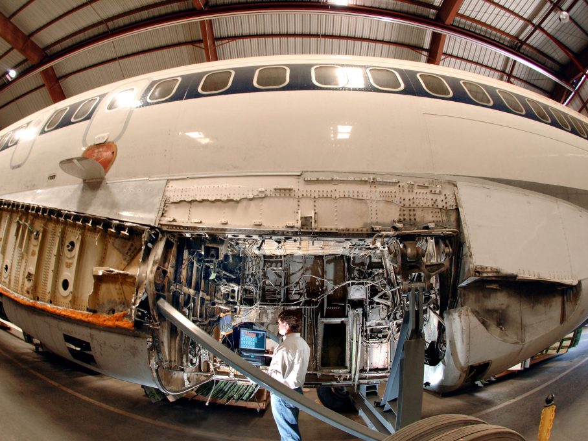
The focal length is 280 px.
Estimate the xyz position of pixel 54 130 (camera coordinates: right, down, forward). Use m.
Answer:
(-3.92, -1.47, 4.39)

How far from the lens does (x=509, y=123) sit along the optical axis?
157 inches

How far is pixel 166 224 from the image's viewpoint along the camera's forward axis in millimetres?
3111

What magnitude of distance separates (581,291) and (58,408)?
22.4 ft

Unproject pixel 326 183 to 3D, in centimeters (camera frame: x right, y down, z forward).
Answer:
(37, -43, 328)

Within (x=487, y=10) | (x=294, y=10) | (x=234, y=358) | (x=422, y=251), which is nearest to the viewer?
(x=234, y=358)

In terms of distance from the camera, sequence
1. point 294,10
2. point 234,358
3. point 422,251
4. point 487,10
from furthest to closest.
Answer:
point 487,10 → point 294,10 → point 422,251 → point 234,358

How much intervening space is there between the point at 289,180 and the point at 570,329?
13.2 ft

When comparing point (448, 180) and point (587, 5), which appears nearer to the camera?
point (448, 180)

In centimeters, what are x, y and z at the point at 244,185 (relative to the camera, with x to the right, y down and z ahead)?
(-59, -41, 328)

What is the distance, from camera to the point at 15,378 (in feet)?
13.1

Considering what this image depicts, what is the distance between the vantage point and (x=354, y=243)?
11.7ft

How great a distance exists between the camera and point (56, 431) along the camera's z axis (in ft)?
10.6

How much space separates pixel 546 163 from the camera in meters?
3.82

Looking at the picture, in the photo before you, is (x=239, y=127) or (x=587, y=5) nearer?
(x=239, y=127)

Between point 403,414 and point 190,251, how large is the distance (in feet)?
9.76

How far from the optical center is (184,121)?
3668mm

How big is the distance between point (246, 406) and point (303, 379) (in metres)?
2.47

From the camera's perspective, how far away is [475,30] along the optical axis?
1110 cm

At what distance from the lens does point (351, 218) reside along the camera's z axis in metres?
3.18

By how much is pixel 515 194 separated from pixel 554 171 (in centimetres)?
81

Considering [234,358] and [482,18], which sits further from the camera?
[482,18]

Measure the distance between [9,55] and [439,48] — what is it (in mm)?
18090
